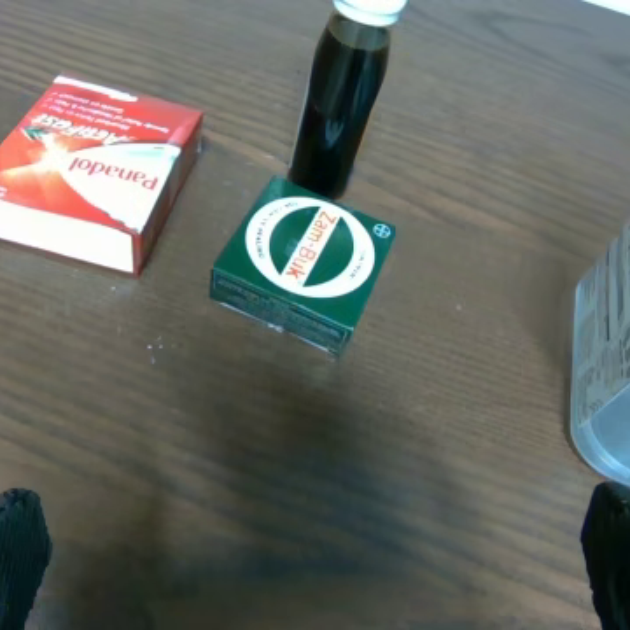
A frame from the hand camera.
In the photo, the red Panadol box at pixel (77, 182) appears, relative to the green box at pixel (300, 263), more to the left.
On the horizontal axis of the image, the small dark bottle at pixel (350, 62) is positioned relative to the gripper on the right.
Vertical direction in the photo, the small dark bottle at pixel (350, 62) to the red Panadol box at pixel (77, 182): down.
